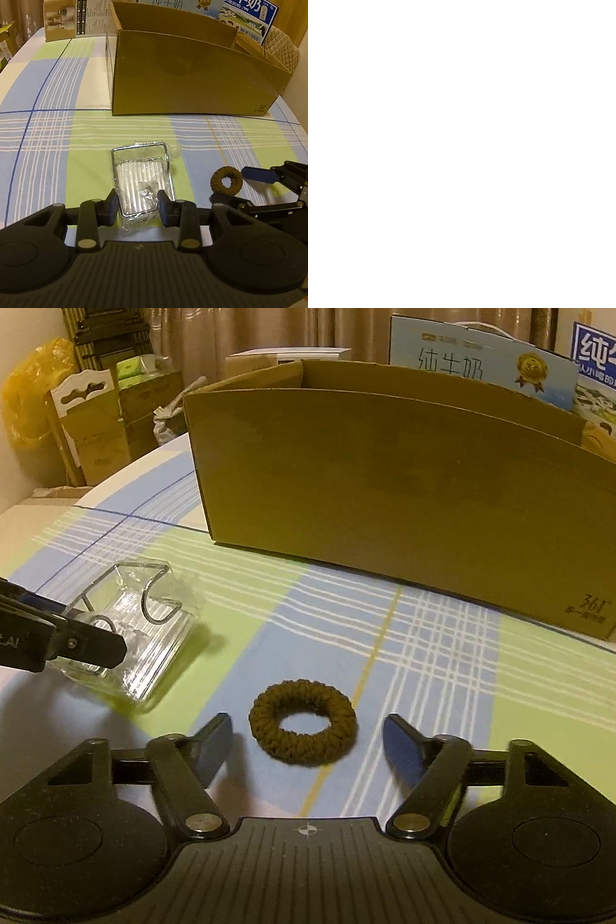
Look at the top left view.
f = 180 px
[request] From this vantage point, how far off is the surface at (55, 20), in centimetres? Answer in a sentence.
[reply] The distance from the camera to the surface at (55, 20) is 30.0 centimetres.
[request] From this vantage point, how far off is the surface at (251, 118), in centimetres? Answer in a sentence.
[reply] The distance from the camera to the surface at (251, 118) is 32.8 centimetres.
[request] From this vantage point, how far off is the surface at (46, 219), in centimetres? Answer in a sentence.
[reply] The distance from the camera to the surface at (46, 219) is 7.6 centimetres.
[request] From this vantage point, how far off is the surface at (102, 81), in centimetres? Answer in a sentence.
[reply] The distance from the camera to the surface at (102, 81) is 28.6 centimetres.
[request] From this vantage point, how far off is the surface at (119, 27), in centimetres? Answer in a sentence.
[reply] The distance from the camera to the surface at (119, 27) is 14.7 centimetres.
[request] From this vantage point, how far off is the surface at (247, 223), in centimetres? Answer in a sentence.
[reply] The distance from the camera to the surface at (247, 223) is 7.5 centimetres.
